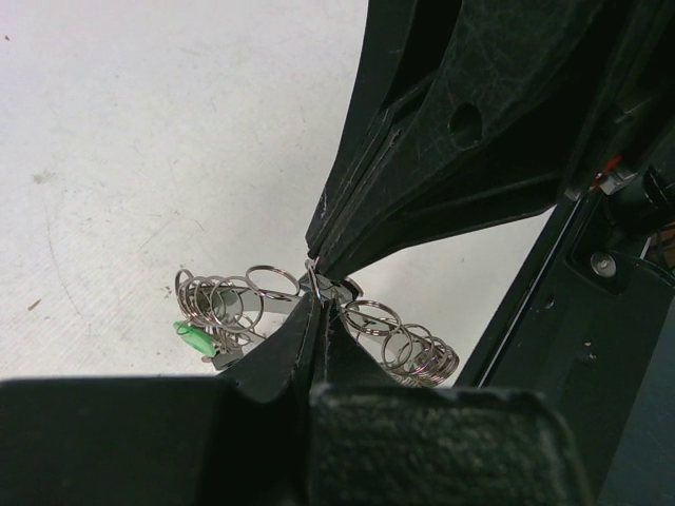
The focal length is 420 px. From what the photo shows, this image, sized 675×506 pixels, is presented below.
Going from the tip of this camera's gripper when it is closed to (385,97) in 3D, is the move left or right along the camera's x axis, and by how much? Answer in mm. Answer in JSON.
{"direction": "right", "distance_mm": 18}

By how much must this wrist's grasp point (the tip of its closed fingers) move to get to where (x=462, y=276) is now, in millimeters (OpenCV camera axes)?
(138, 3, 283)

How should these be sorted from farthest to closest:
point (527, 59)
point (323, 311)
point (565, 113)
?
point (323, 311)
point (565, 113)
point (527, 59)

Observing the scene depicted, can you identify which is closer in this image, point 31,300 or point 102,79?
point 31,300

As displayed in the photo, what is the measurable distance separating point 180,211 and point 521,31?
1.286ft

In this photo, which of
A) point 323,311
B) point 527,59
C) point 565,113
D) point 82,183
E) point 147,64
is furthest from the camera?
point 147,64

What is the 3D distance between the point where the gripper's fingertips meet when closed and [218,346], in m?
0.13

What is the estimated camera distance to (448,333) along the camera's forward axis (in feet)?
1.34

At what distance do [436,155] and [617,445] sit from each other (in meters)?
0.44

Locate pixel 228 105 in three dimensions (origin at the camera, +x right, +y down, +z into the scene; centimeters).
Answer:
(-12.1, -17.1, 46.6)

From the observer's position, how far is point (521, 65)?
0.07m

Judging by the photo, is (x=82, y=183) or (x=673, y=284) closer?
(x=82, y=183)

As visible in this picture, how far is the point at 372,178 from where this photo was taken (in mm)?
112

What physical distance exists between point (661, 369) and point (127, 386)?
1.780ft

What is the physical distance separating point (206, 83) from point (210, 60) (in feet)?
0.12

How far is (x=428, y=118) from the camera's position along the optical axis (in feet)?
0.30

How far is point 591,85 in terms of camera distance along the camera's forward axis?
0.260ft

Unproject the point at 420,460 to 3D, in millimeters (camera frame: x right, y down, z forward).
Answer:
(6, 15, 30)

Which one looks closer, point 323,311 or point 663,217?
point 323,311

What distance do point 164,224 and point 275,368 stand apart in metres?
0.36

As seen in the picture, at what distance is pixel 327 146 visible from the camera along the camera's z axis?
1.527 feet

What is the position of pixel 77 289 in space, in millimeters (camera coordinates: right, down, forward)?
(-234, 29, 373)

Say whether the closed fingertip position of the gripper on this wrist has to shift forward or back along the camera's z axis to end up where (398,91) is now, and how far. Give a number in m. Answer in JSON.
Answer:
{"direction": "back", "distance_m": 0.045}

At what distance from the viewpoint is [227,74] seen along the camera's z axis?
1.578 feet

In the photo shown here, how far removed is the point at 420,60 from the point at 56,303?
0.39 m

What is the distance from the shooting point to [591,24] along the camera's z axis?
68mm

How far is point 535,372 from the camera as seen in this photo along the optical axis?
40.7 centimetres
